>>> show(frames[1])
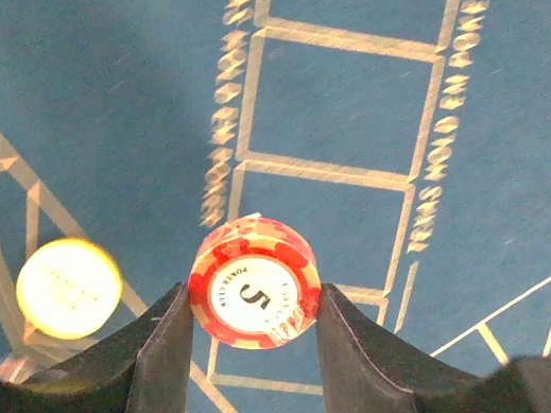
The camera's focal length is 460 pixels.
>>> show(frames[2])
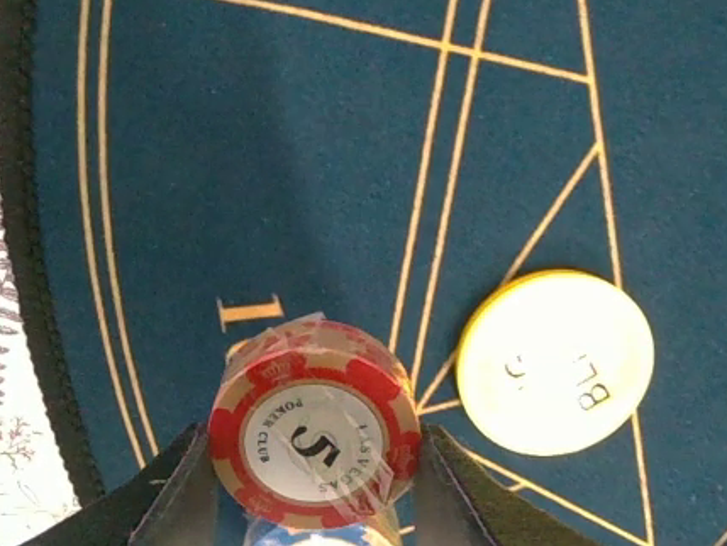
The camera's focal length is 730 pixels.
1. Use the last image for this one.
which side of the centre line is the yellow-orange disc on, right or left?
right
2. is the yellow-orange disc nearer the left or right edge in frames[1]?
left
